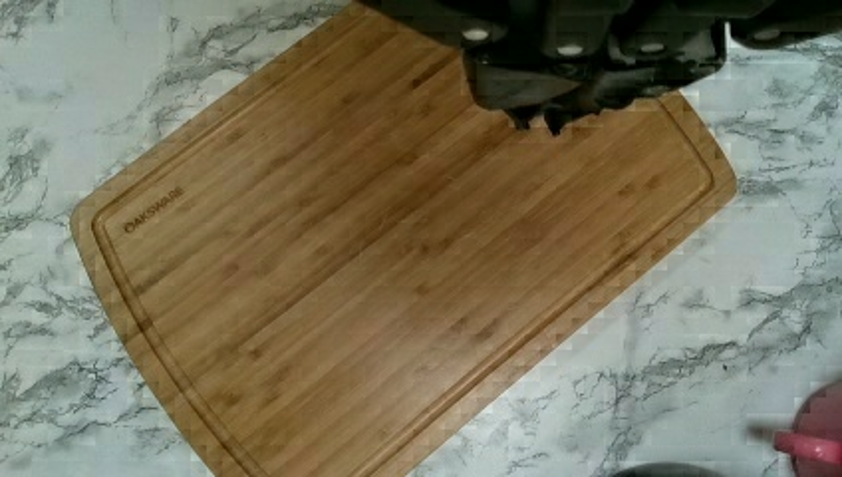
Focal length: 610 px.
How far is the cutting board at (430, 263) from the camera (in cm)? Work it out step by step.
Physical size ≈ 29.6 cm
Endpoints: (276, 58), (517, 379)
Size in pixels = √((517 - 276)² + (379 - 58)²) = 401 px
Depth = focal length · physical size / size in pixels = 610 · 29.6 / 401 = 45.0 cm
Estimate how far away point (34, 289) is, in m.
0.437
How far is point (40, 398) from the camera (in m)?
0.424
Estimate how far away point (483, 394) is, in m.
0.420
